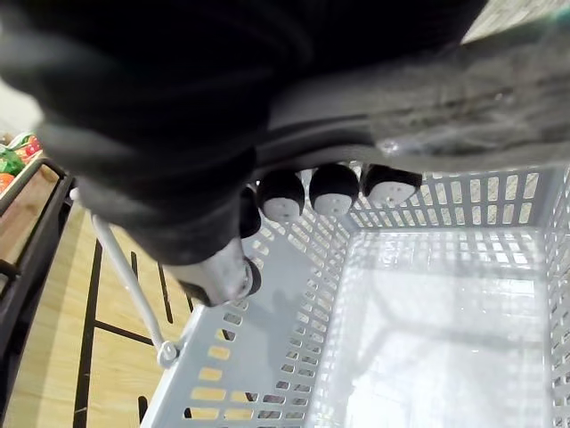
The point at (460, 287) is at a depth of 28.9 cm.
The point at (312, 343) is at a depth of 30.4 cm.
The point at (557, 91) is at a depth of 5.0 cm.
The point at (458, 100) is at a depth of 5.8 cm.
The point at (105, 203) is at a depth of 6.4 cm.
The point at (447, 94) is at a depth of 5.8 cm.
